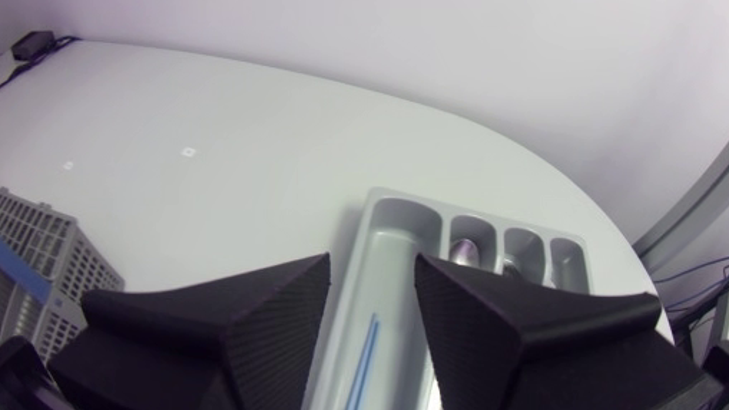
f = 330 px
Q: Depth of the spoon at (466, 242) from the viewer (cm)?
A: approximately 35 centimeters
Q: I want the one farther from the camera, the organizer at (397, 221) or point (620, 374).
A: the organizer at (397, 221)
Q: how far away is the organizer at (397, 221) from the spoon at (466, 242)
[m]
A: approximately 0.08 meters
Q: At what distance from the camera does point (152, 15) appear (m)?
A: approximately 0.54 meters
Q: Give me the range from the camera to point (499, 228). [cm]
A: approximately 34 centimeters
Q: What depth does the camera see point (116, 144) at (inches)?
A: approximately 16 inches
